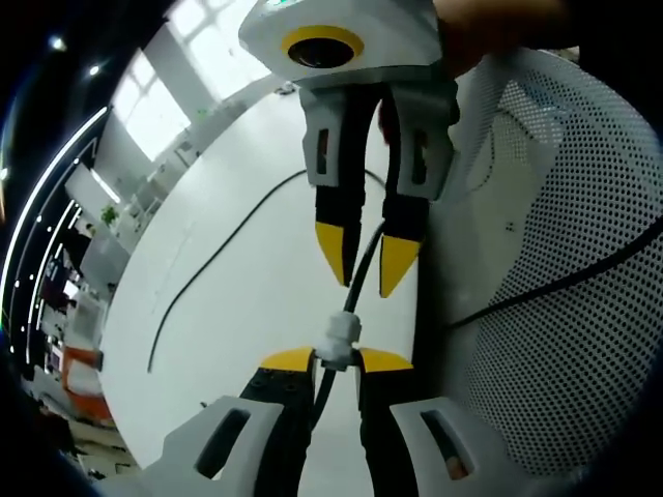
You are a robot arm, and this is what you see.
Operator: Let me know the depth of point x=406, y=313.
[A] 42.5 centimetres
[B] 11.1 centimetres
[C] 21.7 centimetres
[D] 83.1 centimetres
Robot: C
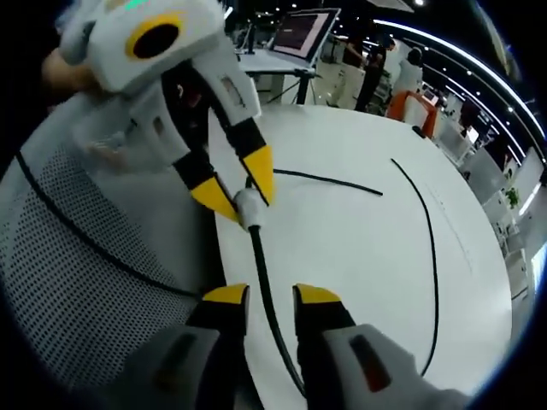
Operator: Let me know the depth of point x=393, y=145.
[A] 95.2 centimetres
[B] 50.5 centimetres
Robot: B
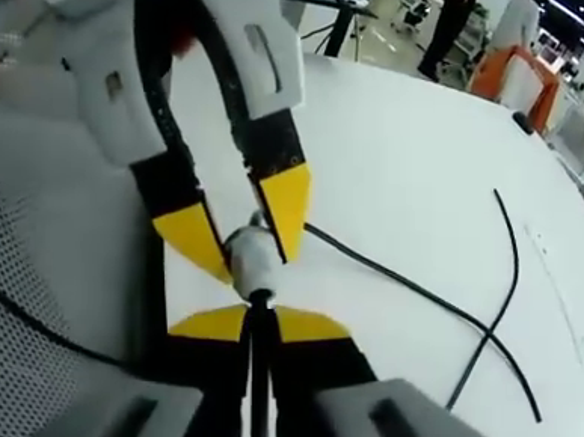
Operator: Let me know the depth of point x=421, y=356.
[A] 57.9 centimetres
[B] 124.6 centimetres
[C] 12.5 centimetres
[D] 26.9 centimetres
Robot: D
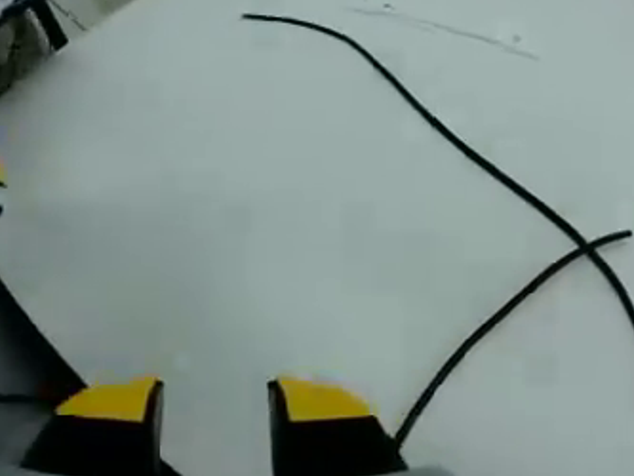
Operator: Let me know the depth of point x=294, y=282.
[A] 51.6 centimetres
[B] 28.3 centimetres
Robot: B
